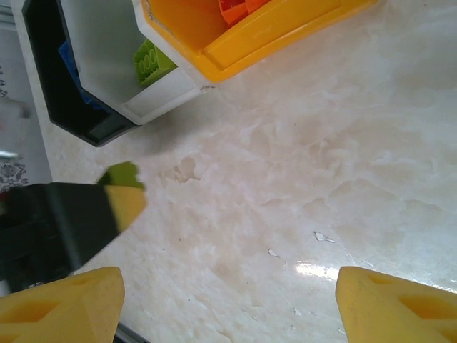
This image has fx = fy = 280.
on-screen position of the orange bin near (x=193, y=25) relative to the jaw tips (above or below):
above
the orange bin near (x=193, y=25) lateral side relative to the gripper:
left
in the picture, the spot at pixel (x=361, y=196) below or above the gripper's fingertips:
above
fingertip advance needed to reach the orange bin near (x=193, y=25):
148 millimeters
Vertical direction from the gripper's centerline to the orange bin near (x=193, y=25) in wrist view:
up
